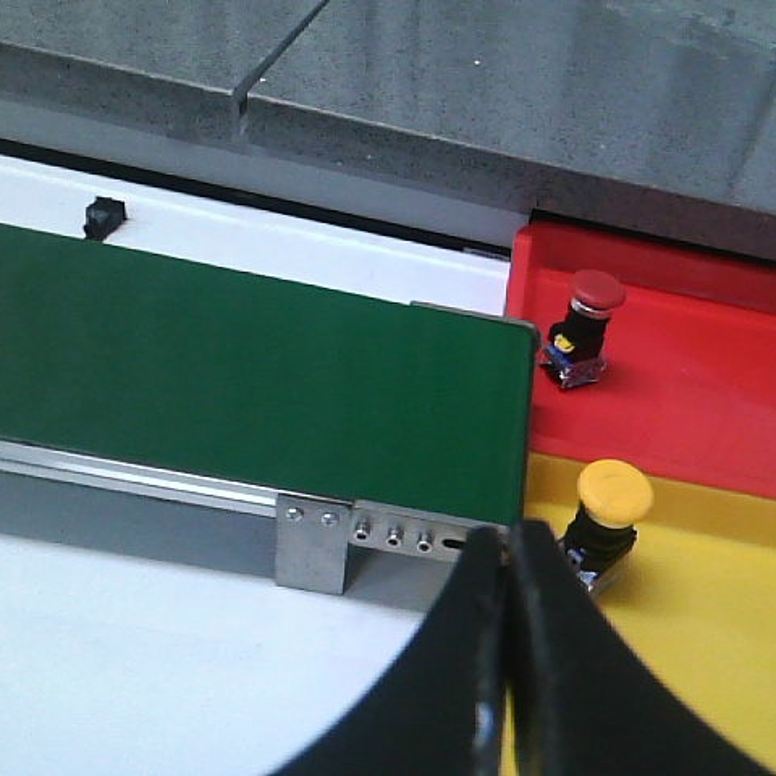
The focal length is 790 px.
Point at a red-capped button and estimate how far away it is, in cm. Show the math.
Location: (595, 286)
Edges: (573, 290), (624, 290)
Span in the image = 624 - 573 = 51 px
Physical span ≈ 3.4 cm
Depth = focal length · physical span / span in the image = 790 · 3.4 / 51 = 52.7 cm
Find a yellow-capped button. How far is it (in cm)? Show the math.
Location: (616, 493)
Edges: (600, 461), (631, 524)
Span in the image = √((631 - 600)² + (524 - 461)²) = 70 px
Physical span ≈ 3.5 cm
Depth = focal length · physical span / span in the image = 790 · 3.5 / 70 = 39.5 cm
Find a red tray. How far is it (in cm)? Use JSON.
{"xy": [760, 380], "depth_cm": 58.7}
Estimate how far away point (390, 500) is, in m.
0.36
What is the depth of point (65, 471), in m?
0.35
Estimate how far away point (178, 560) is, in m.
0.40
